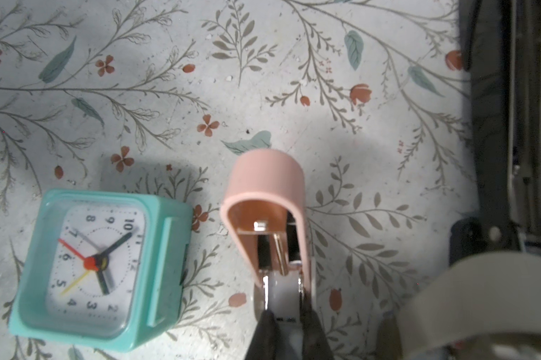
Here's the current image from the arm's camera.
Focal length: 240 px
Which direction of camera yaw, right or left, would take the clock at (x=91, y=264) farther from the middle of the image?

right

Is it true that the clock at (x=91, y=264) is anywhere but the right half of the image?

yes

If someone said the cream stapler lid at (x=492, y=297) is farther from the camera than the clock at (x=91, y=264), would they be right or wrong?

wrong

